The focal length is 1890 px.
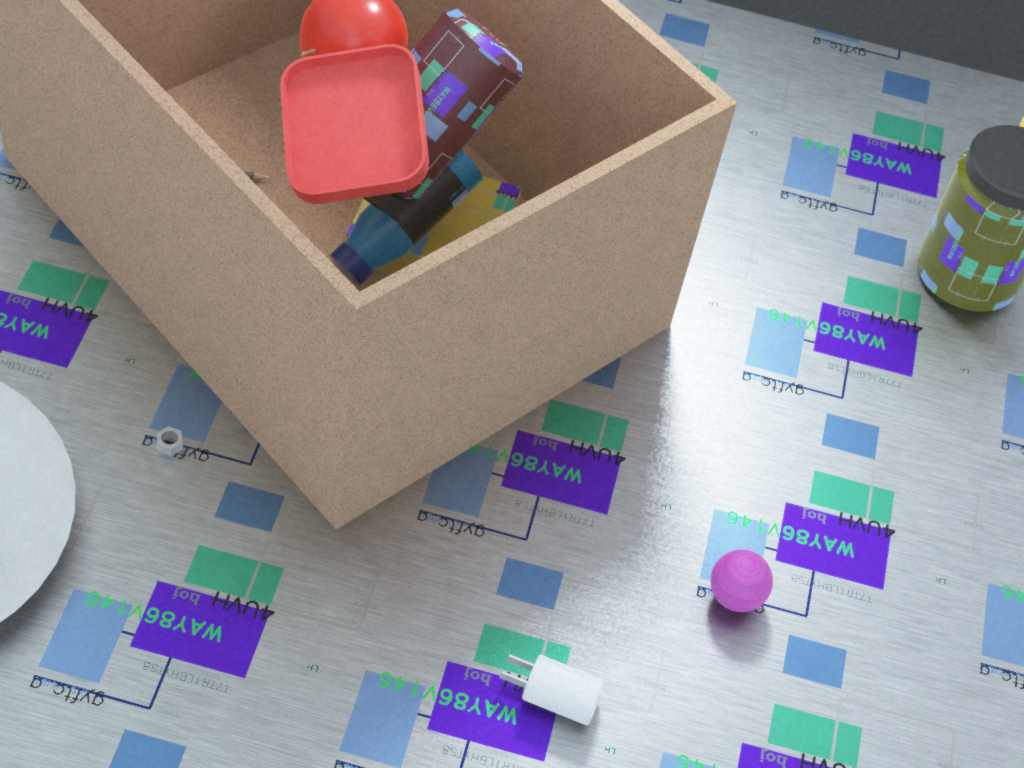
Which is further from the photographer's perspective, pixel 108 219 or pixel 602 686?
pixel 108 219

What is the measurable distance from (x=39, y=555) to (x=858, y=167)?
704 millimetres

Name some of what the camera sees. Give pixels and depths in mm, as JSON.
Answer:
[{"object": "plug", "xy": [558, 688], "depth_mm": 1134}, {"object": "nut", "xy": [168, 435], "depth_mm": 1238}]

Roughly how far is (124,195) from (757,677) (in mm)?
511

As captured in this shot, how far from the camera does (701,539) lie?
1.244 meters

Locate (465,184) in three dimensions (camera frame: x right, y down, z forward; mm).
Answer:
(-32, -137, 1299)

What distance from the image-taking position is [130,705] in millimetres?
1119

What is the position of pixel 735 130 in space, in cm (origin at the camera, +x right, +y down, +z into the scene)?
(17.6, -20.0, 148.9)

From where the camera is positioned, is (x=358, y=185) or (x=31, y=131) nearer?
(x=358, y=185)

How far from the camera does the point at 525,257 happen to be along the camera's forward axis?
1.134 m

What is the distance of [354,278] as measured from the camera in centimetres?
129.0

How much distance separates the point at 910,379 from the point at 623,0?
42.8 centimetres

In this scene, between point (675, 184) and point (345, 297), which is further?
point (675, 184)

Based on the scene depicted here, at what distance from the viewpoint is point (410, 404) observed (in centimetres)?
116.4

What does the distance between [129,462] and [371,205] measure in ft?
0.790

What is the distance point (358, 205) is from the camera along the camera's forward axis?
1.386m

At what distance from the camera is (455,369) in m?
1.173

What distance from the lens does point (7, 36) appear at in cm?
126.1
